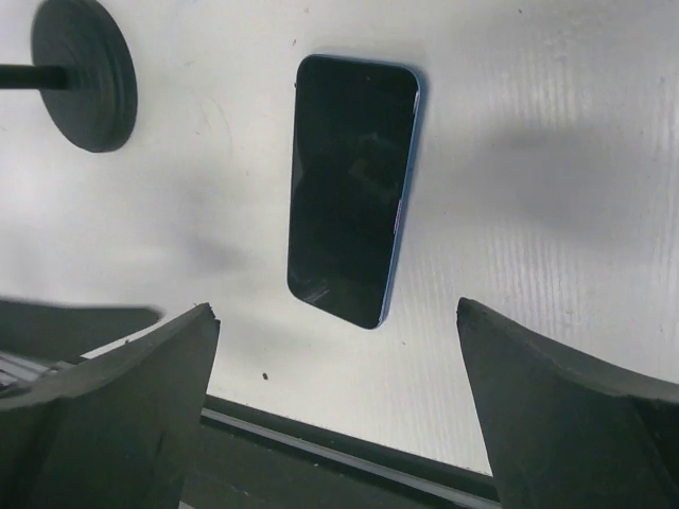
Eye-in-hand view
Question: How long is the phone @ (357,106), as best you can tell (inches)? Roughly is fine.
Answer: approximately 6 in

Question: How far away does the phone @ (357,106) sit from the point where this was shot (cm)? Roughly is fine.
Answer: approximately 21 cm

